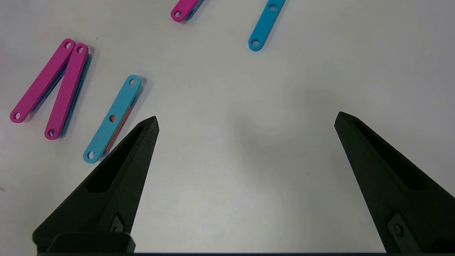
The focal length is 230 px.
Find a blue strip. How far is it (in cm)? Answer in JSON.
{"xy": [127, 94], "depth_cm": 27.9}
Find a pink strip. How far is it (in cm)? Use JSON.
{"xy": [44, 79], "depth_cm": 29.8}
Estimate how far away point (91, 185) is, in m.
0.082
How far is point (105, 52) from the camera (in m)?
0.306
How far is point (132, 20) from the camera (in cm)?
30.9
